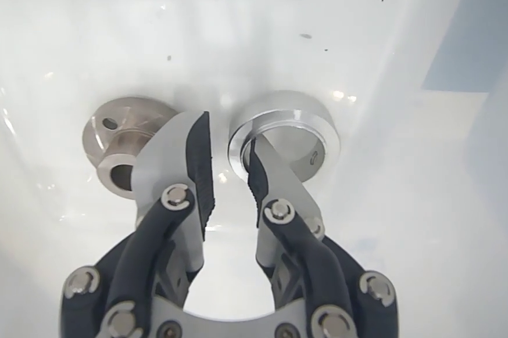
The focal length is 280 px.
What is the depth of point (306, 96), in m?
0.120
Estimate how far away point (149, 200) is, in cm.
8.9
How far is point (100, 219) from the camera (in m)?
0.190
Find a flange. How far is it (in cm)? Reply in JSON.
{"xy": [122, 125], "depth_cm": 12.2}
